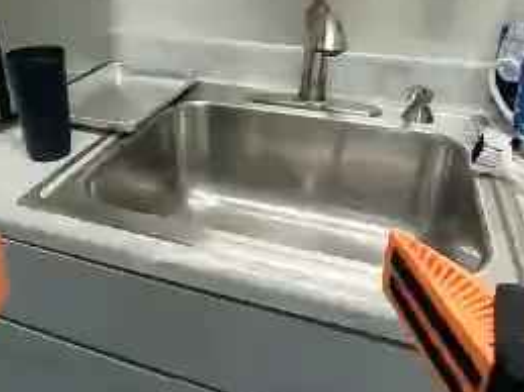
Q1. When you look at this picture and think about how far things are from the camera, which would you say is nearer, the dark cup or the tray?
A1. the dark cup

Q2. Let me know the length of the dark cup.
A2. 7.0 inches

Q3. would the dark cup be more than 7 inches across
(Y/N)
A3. N

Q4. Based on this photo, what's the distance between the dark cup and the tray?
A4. 11.3 inches

